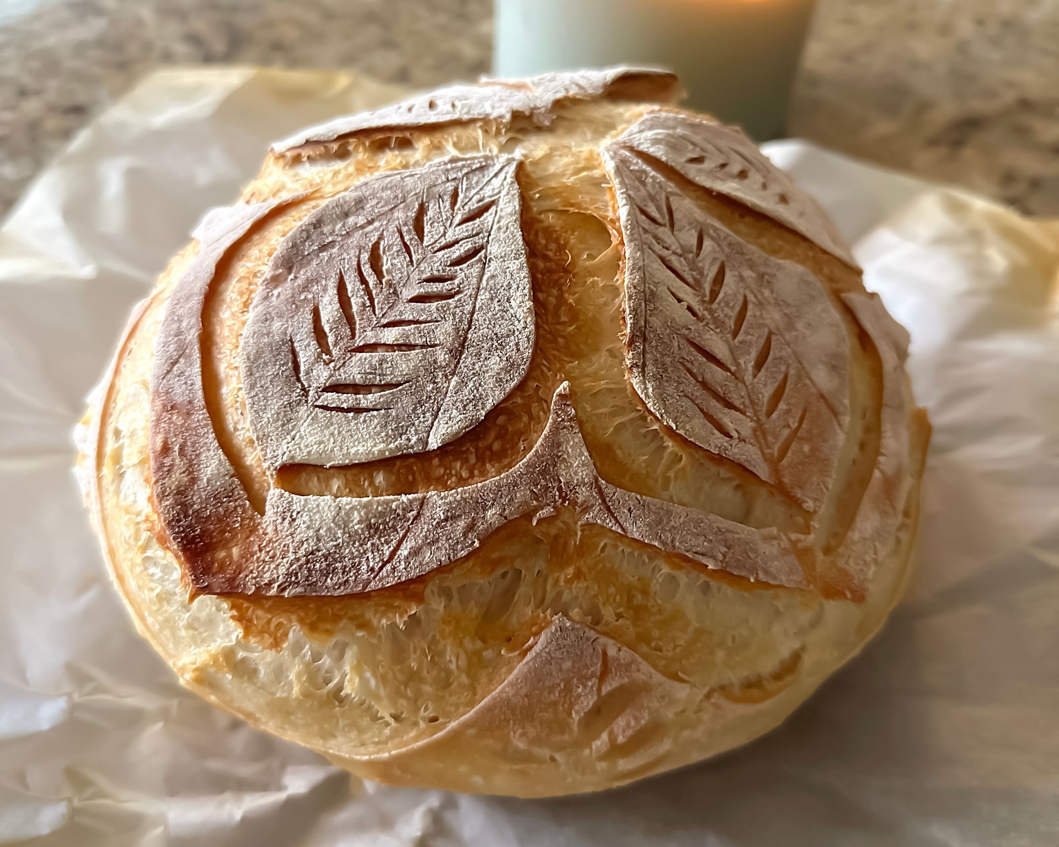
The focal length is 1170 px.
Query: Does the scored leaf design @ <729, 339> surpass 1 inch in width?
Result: yes
